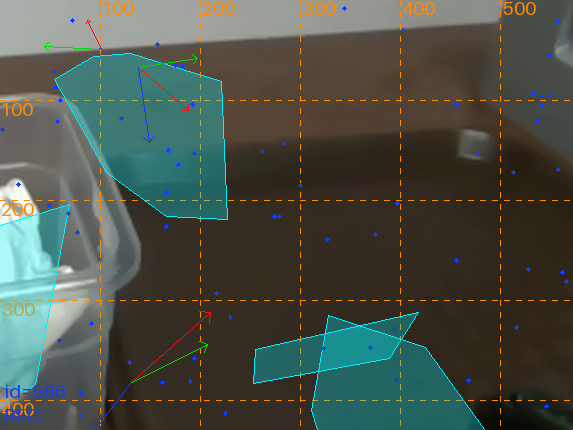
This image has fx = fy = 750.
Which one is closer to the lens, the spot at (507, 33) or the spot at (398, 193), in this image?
spot at (398, 193)

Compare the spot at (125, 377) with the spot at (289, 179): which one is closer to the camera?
spot at (125, 377)

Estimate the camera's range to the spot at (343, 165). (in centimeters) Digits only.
49.9

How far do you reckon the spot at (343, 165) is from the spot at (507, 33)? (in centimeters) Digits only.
17.5

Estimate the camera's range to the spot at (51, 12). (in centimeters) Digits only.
57.8

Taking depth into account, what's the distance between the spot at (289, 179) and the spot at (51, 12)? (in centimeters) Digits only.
25.7

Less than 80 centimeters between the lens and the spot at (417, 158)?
Yep

